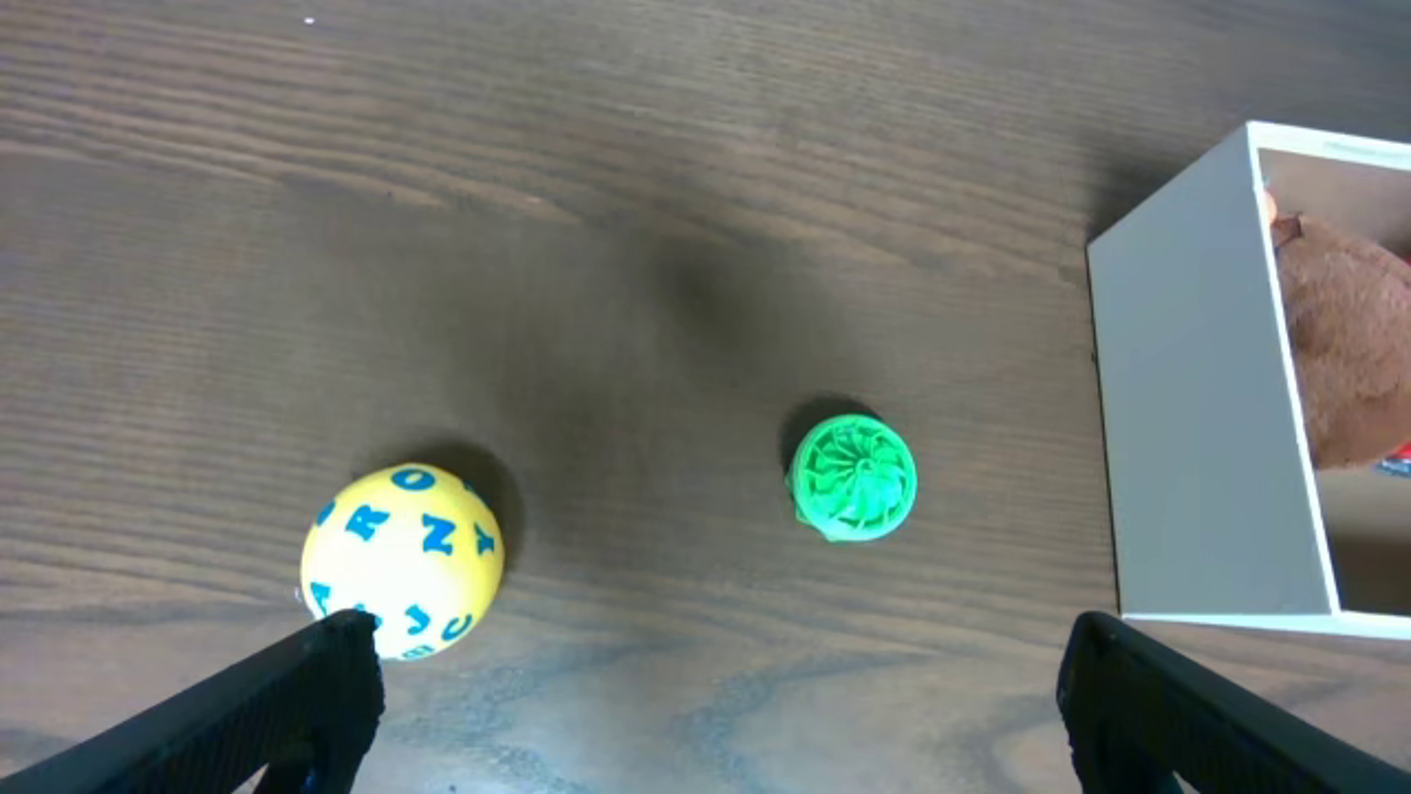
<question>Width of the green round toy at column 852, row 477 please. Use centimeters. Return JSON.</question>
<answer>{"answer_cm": 5.3}</answer>
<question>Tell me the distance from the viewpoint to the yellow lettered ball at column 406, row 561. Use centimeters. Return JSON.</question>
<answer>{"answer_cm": 22.8}</answer>
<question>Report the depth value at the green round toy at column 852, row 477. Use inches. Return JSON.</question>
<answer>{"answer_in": 11.4}</answer>
